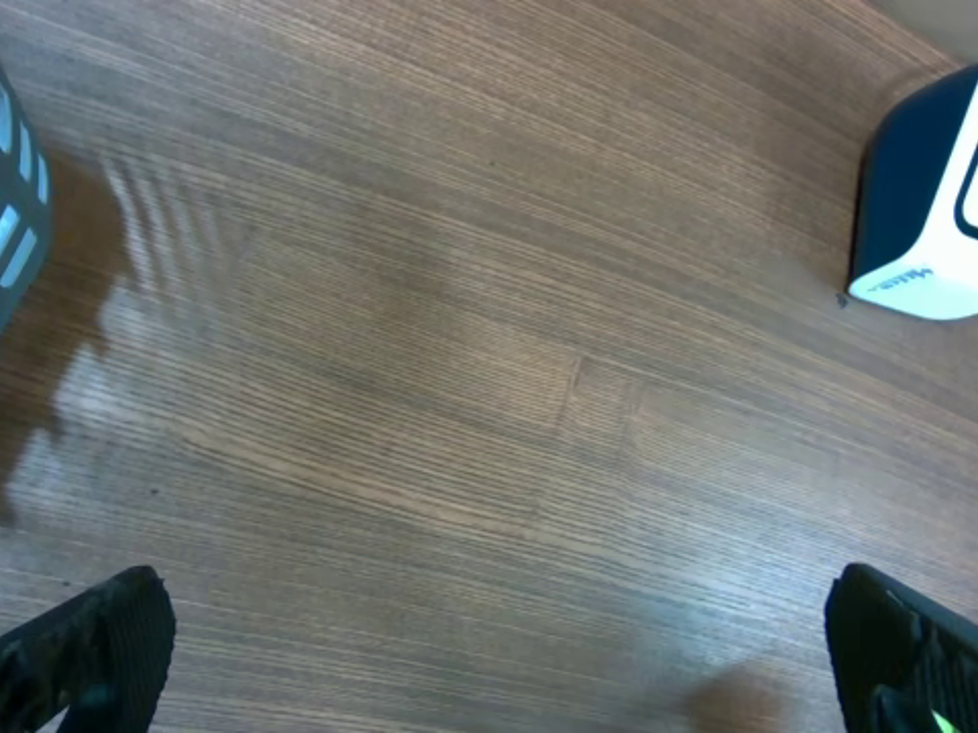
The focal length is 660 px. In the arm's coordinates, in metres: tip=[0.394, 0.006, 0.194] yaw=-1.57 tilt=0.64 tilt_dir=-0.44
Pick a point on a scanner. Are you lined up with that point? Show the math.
Scanner: at (974, 188)
Spot straight below the gripper: (358, 495)
Error right in the image: about 0.292 m
Error up in the image: about 0.153 m
Image right, in the arm's axes = (cos(yaw), sin(yaw)) = (cos(-1.57), sin(-1.57)) = (0.001, -1.000)
Image up, in the arm's axes = (-sin(yaw), cos(yaw)) = (1.000, 0.001)
Move = error right * image right + error up * image up = 0.292 * (0.001, -1.000) + 0.153 * (1.000, 0.001) = (0.153, -0.292) m
Goal = tip + move = (0.394, 0.006) + (0.153, -0.292) = (0.547, -0.286) m
Distance to move = sqrt(0.153^2 + (-0.292)^2) = 0.330 m
Lined up (within 0.02 m)? 0.330 >= 0.02, so no
